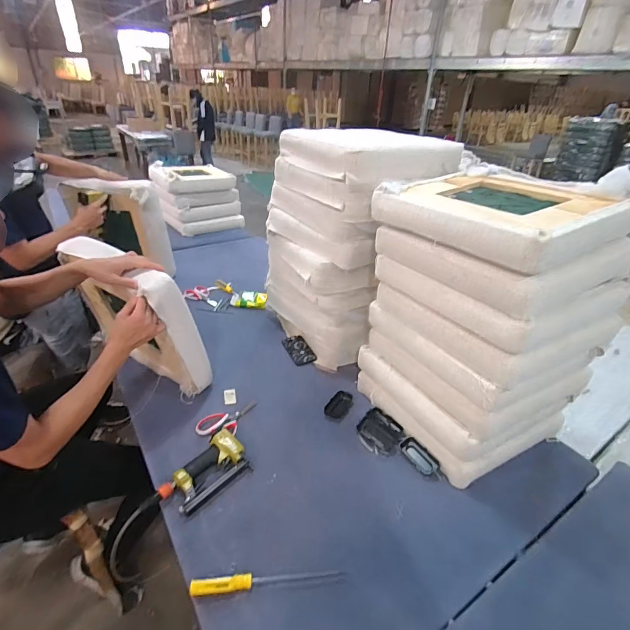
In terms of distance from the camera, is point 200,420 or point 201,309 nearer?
point 200,420

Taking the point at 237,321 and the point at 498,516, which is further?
the point at 237,321

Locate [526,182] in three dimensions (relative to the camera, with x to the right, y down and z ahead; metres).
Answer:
(0.564, -0.354, 1.009)

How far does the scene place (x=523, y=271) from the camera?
2.326 feet

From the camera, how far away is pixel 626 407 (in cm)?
152.8

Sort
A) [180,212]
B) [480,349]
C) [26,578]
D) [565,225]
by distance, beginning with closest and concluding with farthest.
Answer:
1. [565,225]
2. [480,349]
3. [26,578]
4. [180,212]

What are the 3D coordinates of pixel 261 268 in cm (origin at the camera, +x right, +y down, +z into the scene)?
(-29.8, -25.7, 211.4)

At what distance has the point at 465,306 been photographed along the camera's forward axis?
0.831 m

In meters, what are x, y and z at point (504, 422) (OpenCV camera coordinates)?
(0.442, 0.251, 0.880)

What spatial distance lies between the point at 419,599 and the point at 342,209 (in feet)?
3.090

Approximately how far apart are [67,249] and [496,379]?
1.250m

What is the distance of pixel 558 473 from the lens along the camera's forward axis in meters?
1.033

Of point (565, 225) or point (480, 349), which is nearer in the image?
point (565, 225)

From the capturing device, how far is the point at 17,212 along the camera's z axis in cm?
135.1

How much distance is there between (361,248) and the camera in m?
1.165

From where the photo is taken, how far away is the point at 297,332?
154.2 cm

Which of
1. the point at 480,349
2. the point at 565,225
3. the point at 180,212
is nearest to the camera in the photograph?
the point at 565,225

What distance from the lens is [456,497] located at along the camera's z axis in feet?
3.137

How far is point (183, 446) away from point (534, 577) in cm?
87.4

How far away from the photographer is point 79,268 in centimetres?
94.6

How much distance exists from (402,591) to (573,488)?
0.550 m

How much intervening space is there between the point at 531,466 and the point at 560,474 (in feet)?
0.234

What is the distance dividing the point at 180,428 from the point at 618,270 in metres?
1.197
